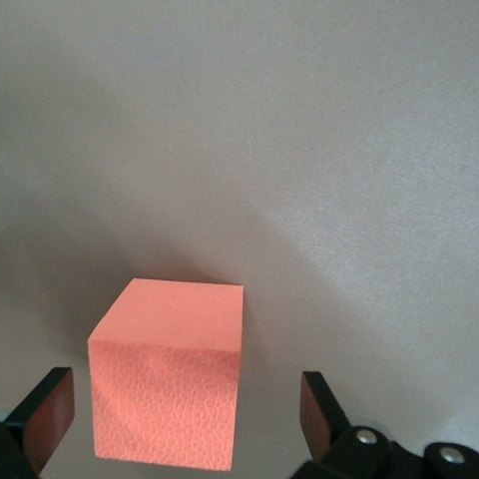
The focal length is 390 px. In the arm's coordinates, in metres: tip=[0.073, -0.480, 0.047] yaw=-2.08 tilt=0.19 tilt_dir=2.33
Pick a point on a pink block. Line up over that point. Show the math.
Pink block: pixel (164, 348)
Spot straight below the gripper: (188, 390)
Error right in the picture ≈ -0.007 m
Error up in the picture ≈ 0.025 m
Picture right, in the arm's axes = (cos(yaw), sin(yaw)) = (cos(-2.08), sin(-2.08)) = (-0.487, -0.873)
Picture up, in the arm's axes = (-sin(yaw), cos(yaw)) = (0.873, -0.487)
Move = error right × picture right + error up × picture up = -0.007 × (-0.487, -0.873) + 0.025 × (0.873, -0.487) = (0.025, -0.006) m
New position = tip + move = (0.073, -0.480) + (0.025, -0.006) = (0.098, -0.486) m
Distance to move = √(0.025² + (-0.006)²) = 0.026 m
Lined up to begin with (within 0.02 m)? 0.026 ≥ 0.02, so no
